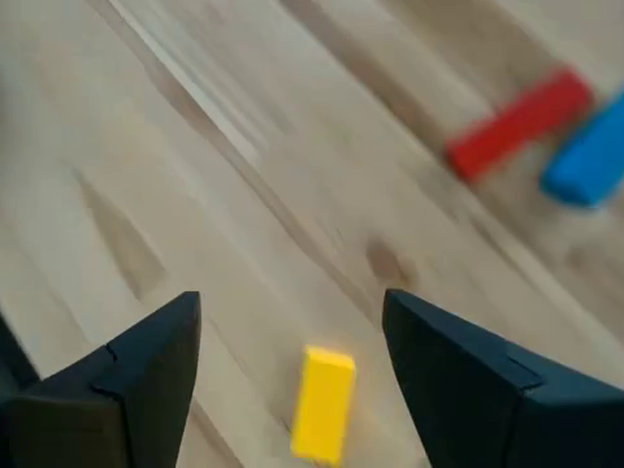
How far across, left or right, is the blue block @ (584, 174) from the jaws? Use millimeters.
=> right 156 mm
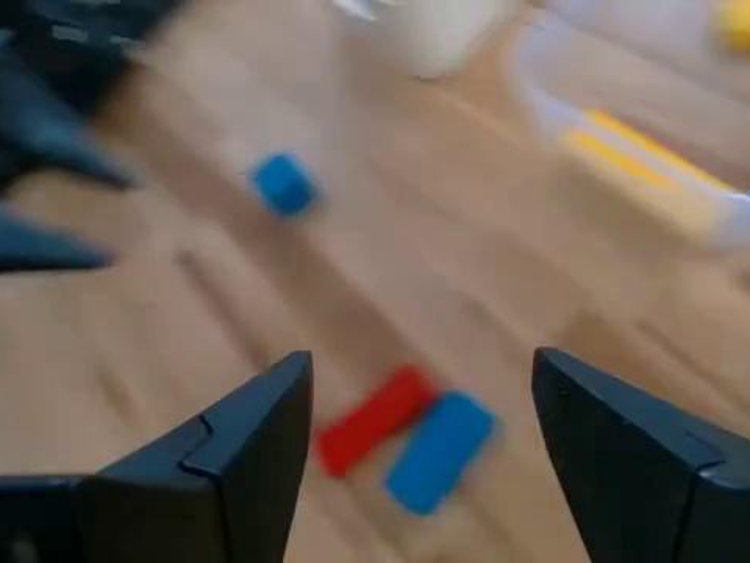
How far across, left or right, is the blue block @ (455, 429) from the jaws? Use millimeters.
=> right 29 mm
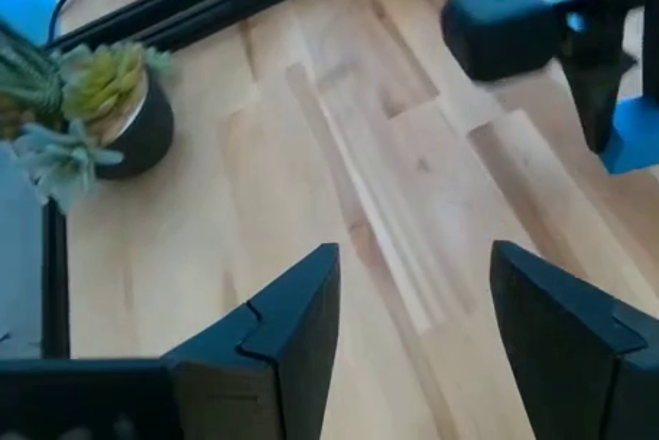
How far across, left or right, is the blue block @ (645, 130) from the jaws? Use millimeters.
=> right 136 mm
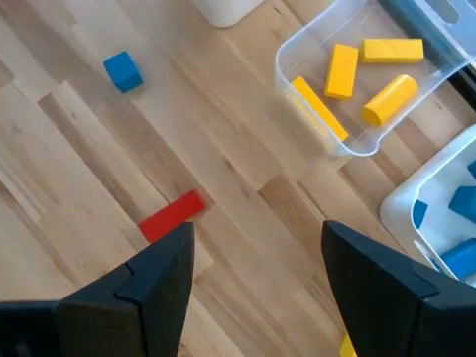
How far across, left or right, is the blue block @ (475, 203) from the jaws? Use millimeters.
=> right 261 mm
